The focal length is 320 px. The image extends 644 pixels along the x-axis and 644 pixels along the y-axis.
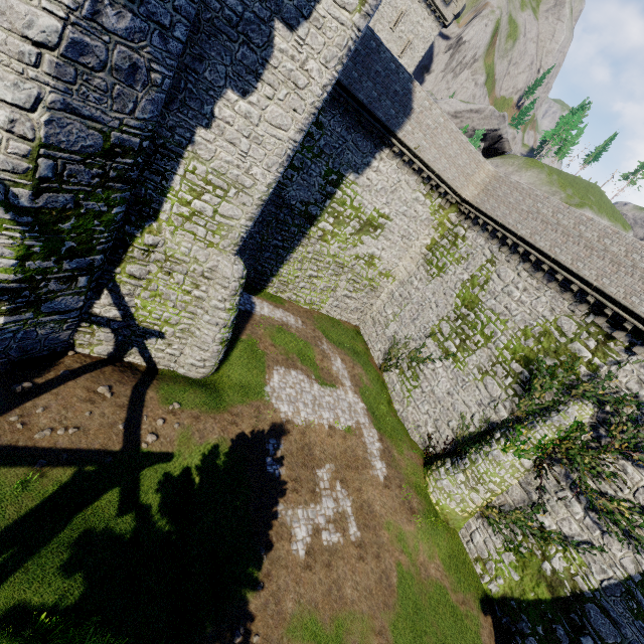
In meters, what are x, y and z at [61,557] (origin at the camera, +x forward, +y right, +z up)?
(8.12, -6.56, -5.95)

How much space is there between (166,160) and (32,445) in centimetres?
961

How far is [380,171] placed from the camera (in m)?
21.3

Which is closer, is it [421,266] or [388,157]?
[388,157]

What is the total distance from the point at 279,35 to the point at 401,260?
1937 centimetres

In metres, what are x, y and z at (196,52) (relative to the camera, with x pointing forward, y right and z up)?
(9.13, -3.55, 7.63)

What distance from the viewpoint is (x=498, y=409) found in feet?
59.6

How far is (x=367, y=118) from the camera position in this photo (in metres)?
18.6

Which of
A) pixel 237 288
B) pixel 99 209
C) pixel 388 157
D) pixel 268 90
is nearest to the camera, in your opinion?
pixel 99 209

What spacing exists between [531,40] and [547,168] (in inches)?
1720

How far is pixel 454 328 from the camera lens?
21.9m

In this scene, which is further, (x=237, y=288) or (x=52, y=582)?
(x=237, y=288)

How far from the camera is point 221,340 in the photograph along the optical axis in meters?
14.6

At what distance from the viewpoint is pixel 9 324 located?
975cm

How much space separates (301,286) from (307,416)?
10724mm

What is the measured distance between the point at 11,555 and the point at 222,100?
13.3 m

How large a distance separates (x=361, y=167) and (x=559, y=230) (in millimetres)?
12114

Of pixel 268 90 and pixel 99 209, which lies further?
pixel 268 90

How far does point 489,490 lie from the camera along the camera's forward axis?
16875 millimetres

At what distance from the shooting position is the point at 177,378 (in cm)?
1453

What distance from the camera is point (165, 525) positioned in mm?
10578

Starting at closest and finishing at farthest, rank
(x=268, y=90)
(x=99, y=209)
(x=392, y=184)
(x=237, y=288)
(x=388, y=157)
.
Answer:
(x=99, y=209), (x=268, y=90), (x=237, y=288), (x=388, y=157), (x=392, y=184)

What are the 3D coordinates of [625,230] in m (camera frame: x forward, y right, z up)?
(54.62, 51.47, 15.45)
